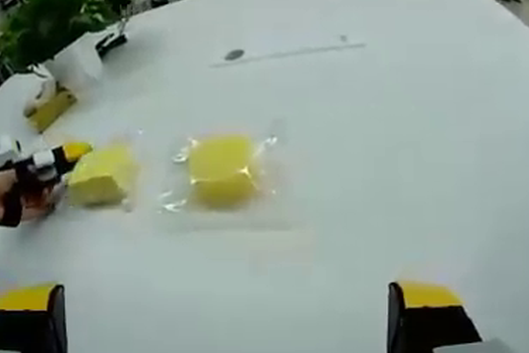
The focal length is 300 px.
1. With +z pointing forward from the camera, does the yellow silicone block at x=220, y=161 have the greater z coordinate compared with the potted plant? Return JSON.
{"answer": "no"}
2. In image terms, which way, left or right, should the gripper shift to go from the potted plant over to the yellow silicone block at x=220, y=161? Return JSON.
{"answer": "right"}
3. Taking image rows numbered from the bottom, is the row of the potted plant minus the row of the yellow silicone block at x=220, y=161 positive or negative? Return JSON.
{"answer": "positive"}
4. Pulled directly away from the camera, would the potted plant lead the way ahead of the yellow silicone block at x=220, y=161? Return JSON.
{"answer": "yes"}
5. In a Cartesian frame with y pointing up over the image, would subtracting the y of the yellow silicone block at x=220, y=161 from the y of the potted plant give a negative or positive number? Return JSON.
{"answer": "positive"}
